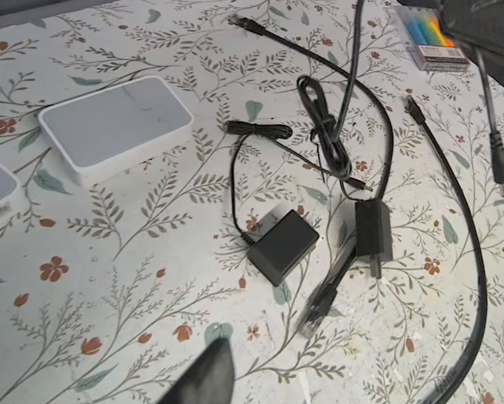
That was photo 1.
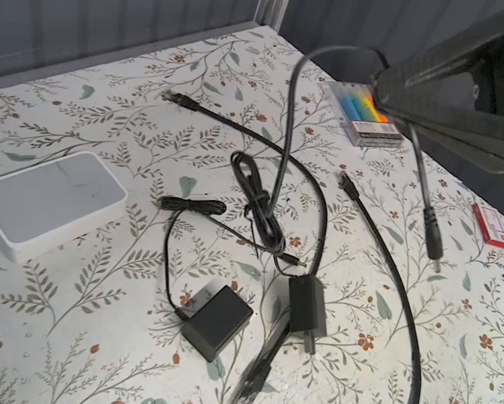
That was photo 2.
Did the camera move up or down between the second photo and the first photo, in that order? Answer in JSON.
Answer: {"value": "down"}
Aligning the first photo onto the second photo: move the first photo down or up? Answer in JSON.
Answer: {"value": "down"}
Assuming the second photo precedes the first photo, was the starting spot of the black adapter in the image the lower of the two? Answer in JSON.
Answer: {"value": "yes"}
